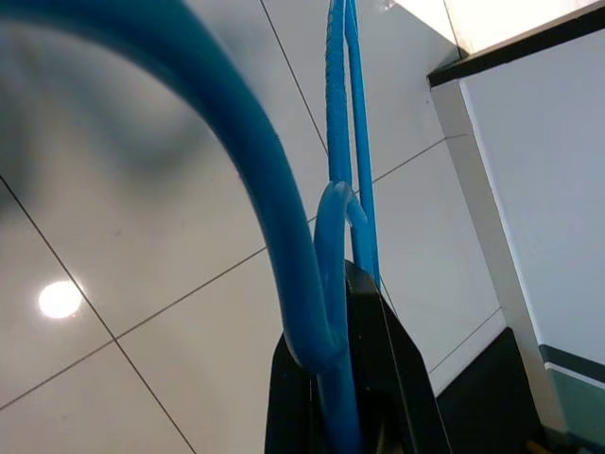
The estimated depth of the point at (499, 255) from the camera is 102.1 cm.
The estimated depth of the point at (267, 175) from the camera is 5.6 cm.
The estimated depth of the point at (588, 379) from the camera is 101.5 cm.
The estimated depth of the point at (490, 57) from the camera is 82.7 cm.
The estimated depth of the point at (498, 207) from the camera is 96.8 cm.
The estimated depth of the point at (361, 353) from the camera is 6.8 cm.
